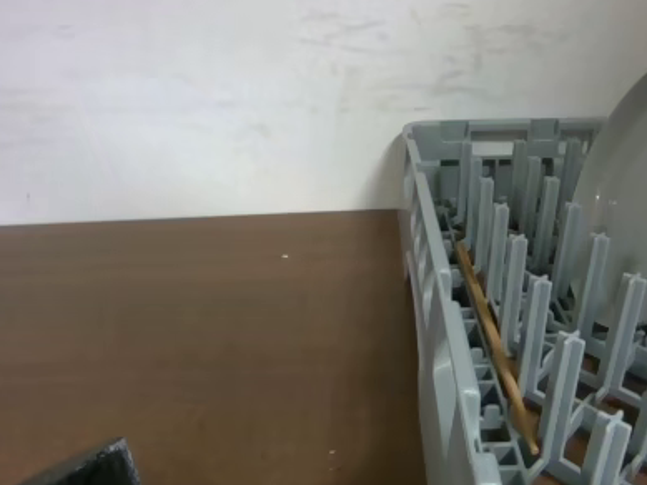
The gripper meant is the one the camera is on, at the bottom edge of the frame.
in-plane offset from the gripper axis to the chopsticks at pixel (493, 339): Right 69 millimeters and down 127 millimeters
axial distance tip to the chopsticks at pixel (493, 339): 245 millimeters
